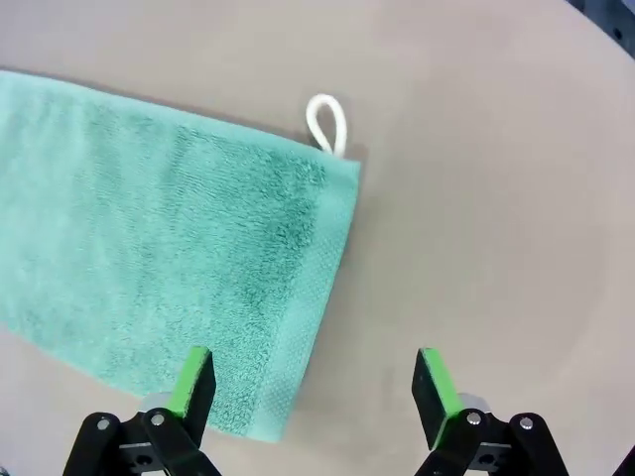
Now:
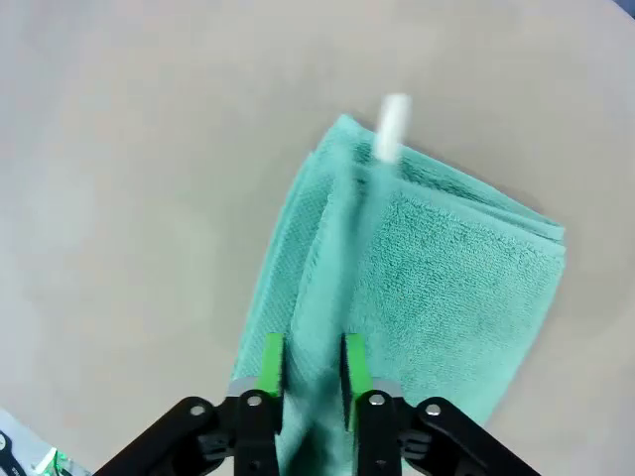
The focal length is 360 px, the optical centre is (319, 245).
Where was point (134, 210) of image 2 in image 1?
out of view
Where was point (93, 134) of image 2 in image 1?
out of view
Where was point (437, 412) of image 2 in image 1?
on the gripper
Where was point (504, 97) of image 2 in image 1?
[172, 40]
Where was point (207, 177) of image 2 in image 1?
out of view
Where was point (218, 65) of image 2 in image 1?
out of view
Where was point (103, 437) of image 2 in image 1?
out of view
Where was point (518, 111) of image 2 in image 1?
[186, 50]
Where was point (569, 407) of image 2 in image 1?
[349, 404]
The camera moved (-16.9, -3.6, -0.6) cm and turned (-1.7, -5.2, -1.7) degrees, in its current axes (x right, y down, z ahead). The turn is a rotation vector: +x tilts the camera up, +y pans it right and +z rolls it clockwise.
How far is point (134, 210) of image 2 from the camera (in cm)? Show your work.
Same point in image 1: out of view, so can't triangulate
Depth by eye ≈ 21.1 cm
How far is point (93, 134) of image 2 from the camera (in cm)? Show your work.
Same point in image 1: out of view, so can't triangulate
Depth by eye ≈ 20.1 cm
